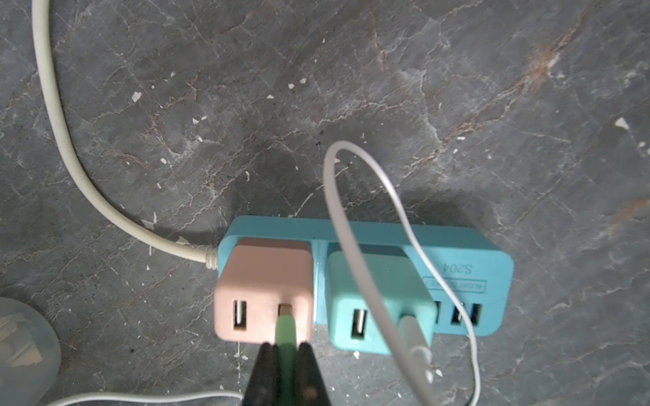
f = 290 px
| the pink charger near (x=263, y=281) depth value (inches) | 4.8 |
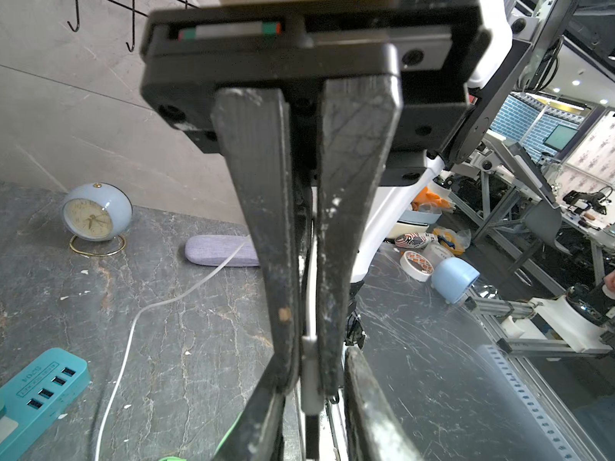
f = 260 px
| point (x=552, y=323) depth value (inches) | 27.2 |
